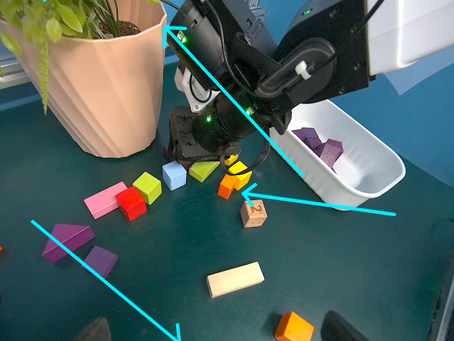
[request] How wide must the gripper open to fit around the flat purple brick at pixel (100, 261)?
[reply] About 34 mm
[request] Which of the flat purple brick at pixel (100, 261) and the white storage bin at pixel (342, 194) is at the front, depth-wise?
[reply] The flat purple brick
